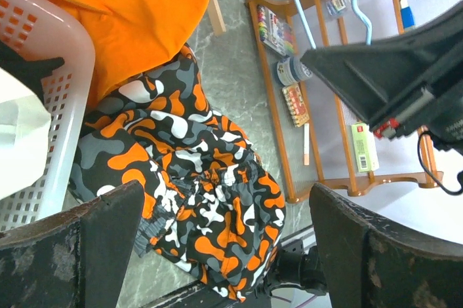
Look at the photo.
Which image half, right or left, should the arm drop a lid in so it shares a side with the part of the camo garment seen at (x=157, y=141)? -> Left.
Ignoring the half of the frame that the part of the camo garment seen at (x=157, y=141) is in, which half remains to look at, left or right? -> Right.
